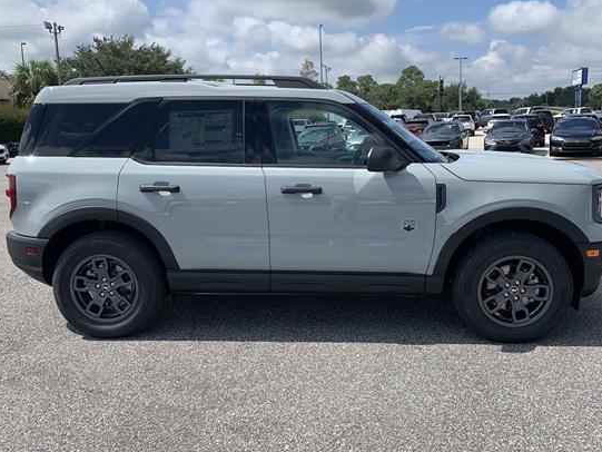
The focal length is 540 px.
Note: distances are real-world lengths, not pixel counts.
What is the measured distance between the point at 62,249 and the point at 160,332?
3.27ft

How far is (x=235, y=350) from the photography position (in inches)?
155

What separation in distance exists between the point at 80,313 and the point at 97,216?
2.53ft

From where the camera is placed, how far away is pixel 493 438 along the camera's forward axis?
279 cm

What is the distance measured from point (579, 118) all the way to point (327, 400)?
20.1 m

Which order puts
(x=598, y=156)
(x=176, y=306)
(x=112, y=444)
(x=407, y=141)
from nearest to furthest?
1. (x=112, y=444)
2. (x=407, y=141)
3. (x=176, y=306)
4. (x=598, y=156)

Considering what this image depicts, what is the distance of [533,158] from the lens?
4330mm

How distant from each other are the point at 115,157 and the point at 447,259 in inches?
100

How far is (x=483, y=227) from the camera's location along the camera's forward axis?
385 centimetres

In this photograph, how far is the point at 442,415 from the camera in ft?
9.88

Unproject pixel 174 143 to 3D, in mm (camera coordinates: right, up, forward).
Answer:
(-940, 616, 4021)

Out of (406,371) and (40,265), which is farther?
(40,265)

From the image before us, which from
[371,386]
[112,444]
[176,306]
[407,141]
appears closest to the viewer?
[112,444]

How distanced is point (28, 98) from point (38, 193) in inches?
1650

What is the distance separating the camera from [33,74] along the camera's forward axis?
40.6 m

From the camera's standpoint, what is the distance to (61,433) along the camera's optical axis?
295 cm

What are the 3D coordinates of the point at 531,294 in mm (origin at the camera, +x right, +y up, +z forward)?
(1646, -488, 3829)

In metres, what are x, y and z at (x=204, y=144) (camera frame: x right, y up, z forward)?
(-0.72, 0.61, 4.00)

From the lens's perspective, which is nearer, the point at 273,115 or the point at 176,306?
the point at 273,115

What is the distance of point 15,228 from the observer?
426 cm

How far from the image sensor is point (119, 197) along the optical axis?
3.96 m

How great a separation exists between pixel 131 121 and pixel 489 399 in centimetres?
309

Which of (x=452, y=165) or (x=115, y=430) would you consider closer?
(x=115, y=430)
